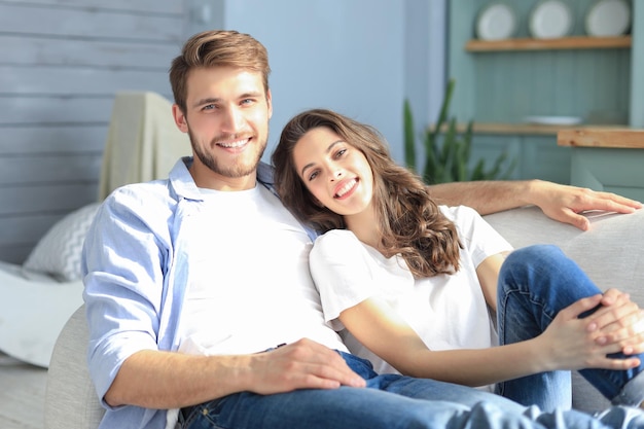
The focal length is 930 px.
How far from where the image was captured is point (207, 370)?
1.70 metres

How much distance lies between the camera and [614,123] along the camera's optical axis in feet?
17.4

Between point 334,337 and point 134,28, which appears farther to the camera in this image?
point 134,28

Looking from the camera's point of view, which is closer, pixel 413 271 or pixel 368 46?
pixel 413 271

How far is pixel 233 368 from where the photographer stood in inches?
66.3

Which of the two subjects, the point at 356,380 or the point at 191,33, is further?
the point at 191,33

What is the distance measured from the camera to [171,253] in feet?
6.40

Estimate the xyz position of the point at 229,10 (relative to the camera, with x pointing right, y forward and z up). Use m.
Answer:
(-0.48, 4.82, 1.06)

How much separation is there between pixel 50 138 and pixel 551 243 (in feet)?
9.94

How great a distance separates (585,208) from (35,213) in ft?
10.2

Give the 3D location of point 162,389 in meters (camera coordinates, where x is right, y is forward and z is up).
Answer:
(-0.29, 1.70, -0.32)

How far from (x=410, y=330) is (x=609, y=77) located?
4.00 metres

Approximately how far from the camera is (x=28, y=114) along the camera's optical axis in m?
4.46

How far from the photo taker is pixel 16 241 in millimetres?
4496

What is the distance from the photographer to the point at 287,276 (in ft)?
6.72

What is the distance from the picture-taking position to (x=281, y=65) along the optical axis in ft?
16.8

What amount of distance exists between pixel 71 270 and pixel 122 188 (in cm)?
199

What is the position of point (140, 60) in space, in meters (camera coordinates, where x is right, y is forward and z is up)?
(-0.94, 4.83, 0.80)

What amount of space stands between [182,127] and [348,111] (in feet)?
11.0

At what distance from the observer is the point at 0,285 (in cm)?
370

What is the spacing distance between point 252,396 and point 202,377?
103 mm

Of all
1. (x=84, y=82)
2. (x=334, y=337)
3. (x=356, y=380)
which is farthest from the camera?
(x=84, y=82)

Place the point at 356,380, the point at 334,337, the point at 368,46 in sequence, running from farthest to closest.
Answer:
the point at 368,46 > the point at 334,337 > the point at 356,380
